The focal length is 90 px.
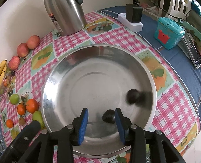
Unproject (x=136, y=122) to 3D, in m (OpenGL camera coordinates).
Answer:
(0.066, -0.073, -0.134)

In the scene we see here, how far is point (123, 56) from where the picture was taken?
0.180 metres

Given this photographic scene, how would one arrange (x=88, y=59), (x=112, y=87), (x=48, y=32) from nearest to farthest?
1. (x=112, y=87)
2. (x=88, y=59)
3. (x=48, y=32)

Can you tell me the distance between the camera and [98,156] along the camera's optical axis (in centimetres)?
9.8

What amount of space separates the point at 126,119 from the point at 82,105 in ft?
0.350

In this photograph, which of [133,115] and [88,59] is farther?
[88,59]

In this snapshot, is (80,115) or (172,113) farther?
(172,113)

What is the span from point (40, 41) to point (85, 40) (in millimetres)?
277

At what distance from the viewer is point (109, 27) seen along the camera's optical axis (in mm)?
265

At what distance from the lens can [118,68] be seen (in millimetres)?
190

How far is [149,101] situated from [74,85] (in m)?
0.159

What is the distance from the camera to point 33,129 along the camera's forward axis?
0.080m

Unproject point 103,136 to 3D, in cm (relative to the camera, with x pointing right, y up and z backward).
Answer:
(0.5, -10.4, -13.9)

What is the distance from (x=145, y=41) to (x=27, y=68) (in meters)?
0.436

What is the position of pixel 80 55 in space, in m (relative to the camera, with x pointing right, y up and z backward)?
(-0.047, 0.063, -0.200)

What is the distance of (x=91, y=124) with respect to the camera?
15.3cm

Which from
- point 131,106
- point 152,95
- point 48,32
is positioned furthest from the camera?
point 48,32

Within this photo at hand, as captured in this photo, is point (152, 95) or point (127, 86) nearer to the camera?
point (152, 95)

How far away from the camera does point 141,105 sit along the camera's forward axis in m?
0.146

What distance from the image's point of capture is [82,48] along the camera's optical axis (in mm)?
193

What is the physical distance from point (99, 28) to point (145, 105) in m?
0.282

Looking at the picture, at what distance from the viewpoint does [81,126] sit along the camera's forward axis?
7.7cm

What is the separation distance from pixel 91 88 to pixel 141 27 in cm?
26.4
